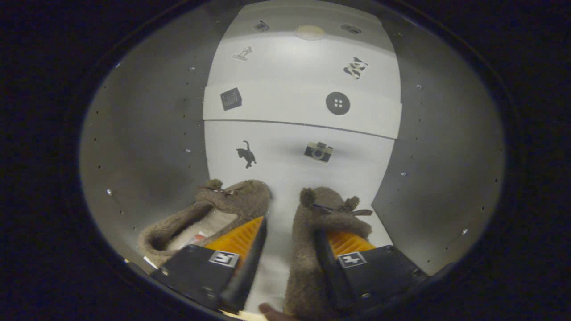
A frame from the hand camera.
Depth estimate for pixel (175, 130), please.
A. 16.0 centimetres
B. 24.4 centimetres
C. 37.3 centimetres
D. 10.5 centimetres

A

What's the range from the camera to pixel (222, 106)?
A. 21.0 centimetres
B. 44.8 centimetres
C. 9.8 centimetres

A

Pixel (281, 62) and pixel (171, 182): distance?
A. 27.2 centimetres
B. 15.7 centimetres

A

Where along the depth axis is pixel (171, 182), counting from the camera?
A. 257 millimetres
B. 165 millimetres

B

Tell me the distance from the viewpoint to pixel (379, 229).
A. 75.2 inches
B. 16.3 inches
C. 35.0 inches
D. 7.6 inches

D

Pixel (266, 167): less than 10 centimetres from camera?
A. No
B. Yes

A

